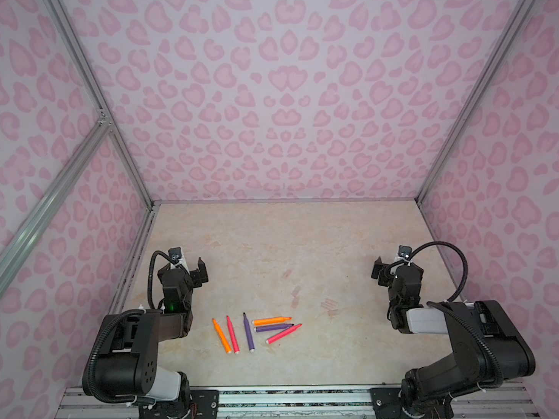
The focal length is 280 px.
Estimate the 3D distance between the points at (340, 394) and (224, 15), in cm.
107.3
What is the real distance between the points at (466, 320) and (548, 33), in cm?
74.9
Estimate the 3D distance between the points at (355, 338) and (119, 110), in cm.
105.4
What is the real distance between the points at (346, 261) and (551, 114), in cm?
67.4
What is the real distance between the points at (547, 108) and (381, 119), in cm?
42.0
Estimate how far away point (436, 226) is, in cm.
117.1
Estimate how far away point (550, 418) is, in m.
0.705
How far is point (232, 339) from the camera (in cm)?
85.9
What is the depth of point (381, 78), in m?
0.886
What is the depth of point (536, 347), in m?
0.742
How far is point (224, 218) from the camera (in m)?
1.181
